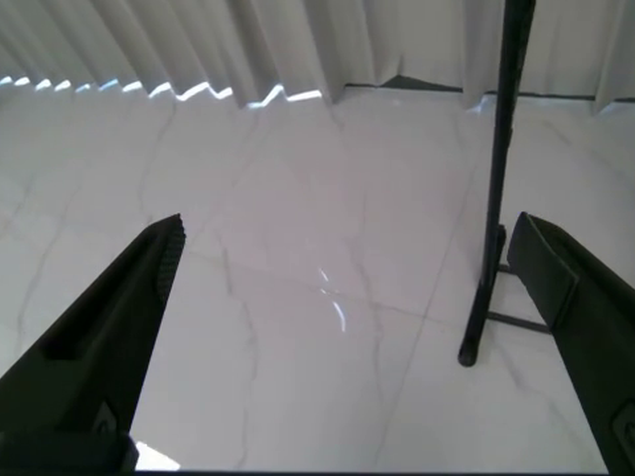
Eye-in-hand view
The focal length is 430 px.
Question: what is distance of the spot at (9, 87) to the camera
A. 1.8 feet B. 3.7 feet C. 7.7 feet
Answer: C

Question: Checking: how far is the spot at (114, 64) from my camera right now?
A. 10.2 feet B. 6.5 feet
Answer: B

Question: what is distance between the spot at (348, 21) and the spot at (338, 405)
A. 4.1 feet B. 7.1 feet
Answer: A

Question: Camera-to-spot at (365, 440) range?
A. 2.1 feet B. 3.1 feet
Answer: B

